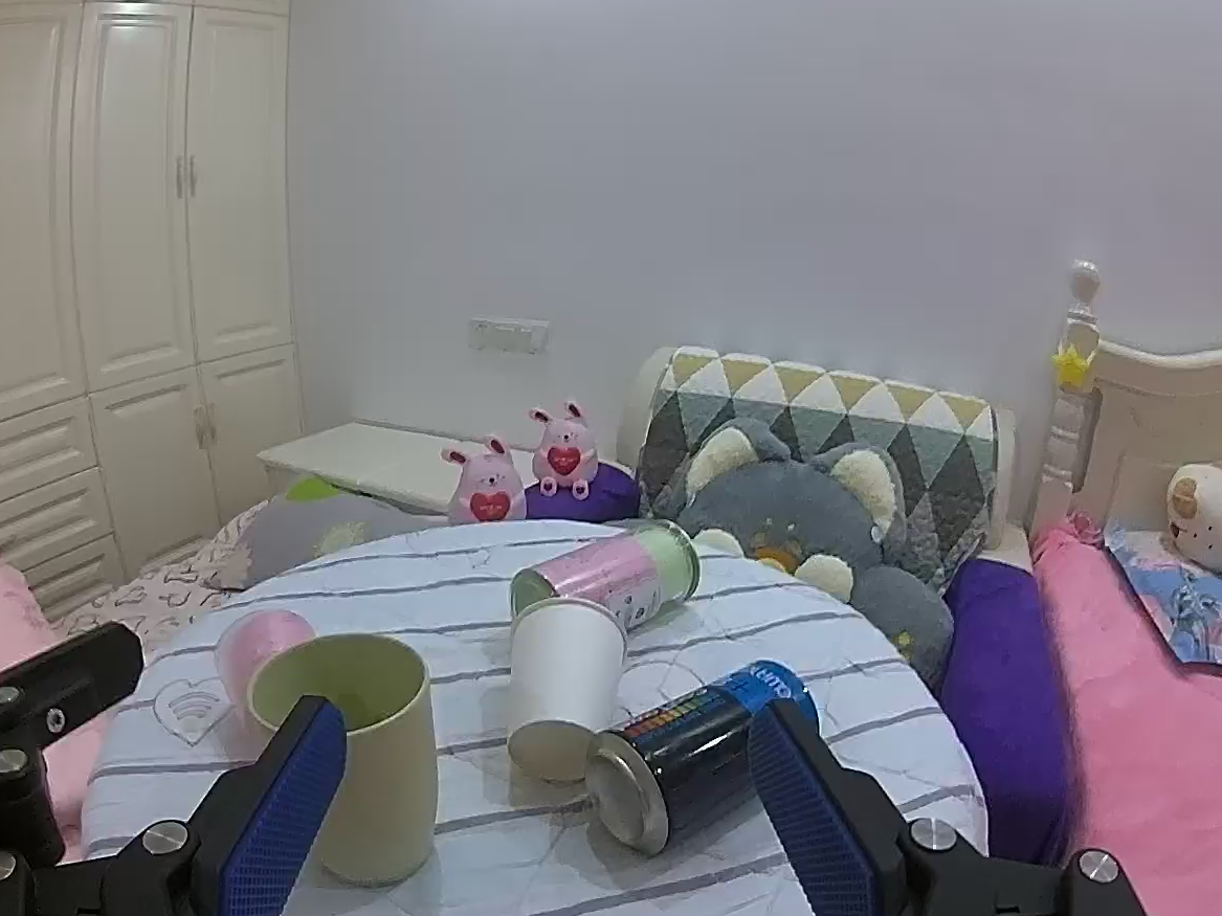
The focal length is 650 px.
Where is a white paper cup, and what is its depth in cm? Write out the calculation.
Pixel: (564, 643)
Edges: (510, 687), (617, 691)
Size in the image = √((617 − 510)² + (691 − 687)²) = 107 px
Real size ≈ 5.6 cm
Distance = focal length × real size ÷ size in the image = 650 × 5.6 ÷ 107 = 34.0 cm
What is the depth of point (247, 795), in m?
0.082
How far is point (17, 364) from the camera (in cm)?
124.9
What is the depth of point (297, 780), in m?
0.092
